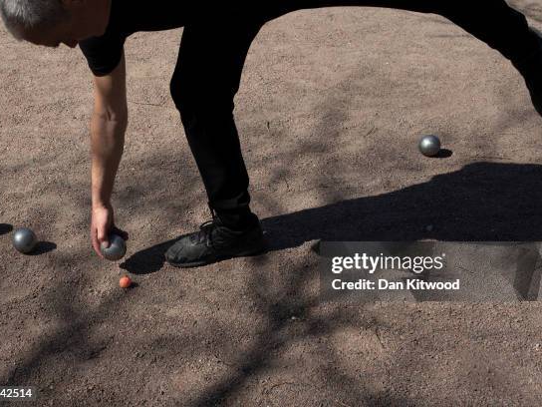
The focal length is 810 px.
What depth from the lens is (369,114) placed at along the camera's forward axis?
560 centimetres

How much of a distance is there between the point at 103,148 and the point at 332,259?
1279mm

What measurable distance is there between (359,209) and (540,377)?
1.50 metres

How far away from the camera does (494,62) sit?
6.39m

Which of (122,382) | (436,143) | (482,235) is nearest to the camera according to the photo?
(122,382)

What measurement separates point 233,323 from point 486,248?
54.2 inches

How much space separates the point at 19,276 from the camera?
13.2 feet

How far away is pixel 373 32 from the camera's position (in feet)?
23.0

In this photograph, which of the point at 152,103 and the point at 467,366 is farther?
the point at 152,103

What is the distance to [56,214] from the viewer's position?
451cm

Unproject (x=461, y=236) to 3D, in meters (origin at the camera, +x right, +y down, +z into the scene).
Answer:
(0.99, 0.17, 4.22)

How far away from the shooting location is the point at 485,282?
3.89m

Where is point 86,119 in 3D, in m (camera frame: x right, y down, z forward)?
(-1.27, -0.58, 5.57)

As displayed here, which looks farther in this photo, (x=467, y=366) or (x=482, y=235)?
(x=482, y=235)

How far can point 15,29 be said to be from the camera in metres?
2.70

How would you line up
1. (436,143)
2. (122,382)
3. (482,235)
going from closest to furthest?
(122,382) < (482,235) < (436,143)

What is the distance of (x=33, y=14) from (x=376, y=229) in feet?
7.40

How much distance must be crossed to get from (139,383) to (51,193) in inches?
69.0

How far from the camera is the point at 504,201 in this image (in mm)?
4537

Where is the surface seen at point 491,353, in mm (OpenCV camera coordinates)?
(930, 632, 3435)

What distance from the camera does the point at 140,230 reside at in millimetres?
4362

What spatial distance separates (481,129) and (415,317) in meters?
2.13
